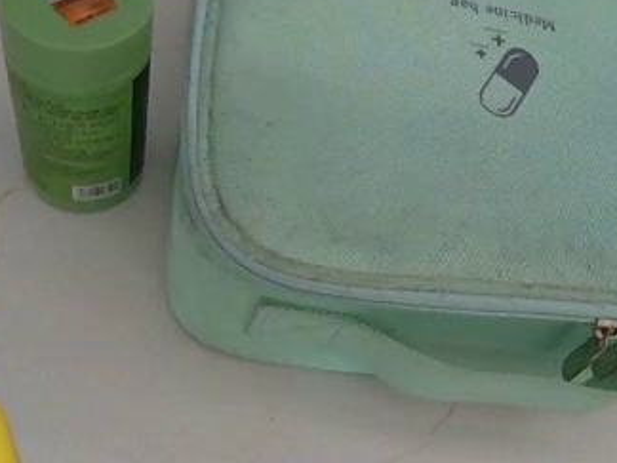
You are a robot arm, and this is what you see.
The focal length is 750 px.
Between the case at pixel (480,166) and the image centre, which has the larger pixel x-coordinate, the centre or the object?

the object

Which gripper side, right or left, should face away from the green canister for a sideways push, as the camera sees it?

right

